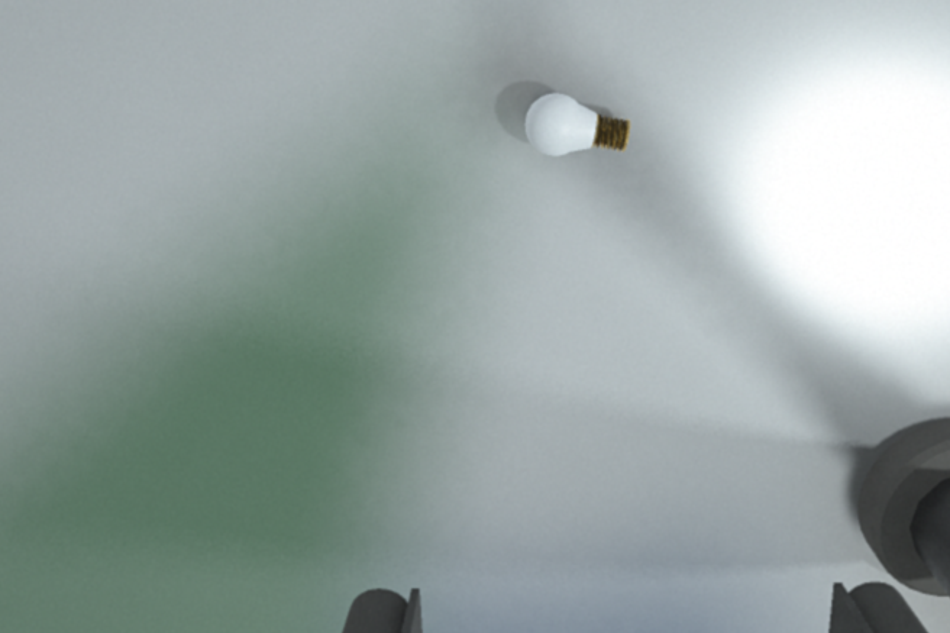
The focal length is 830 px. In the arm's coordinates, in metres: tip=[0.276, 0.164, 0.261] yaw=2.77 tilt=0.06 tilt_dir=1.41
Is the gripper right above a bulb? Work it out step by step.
Bulb: pixel (572, 126)
Where the gripper would land: (542, 173)
Gap right in the picture ≈ 0.012 m
Gap up in the picture ≈ 0.022 m
Picture right, in the arm's axes = (cos(yaw), sin(yaw)) = (cos(2.77), sin(2.77)) = (-0.932, 0.363)
Picture up, in the arm's axes = (-sin(yaw), cos(yaw)) = (-0.363, -0.932)
Move = gap right × picture right + gap up × picture up = 0.012 × (-0.932, 0.363) + 0.022 × (-0.363, -0.932) = (-0.019, -0.016) m
Target = tip + move = (0.276, 0.164) + (-0.019, -0.016) = (0.257, 0.148) m
Distance to move = √((-0.019)² + (-0.016)²) = 0.025 m
Lined up (within 0.02 m)? 0.025 ≥ 0.02, so no
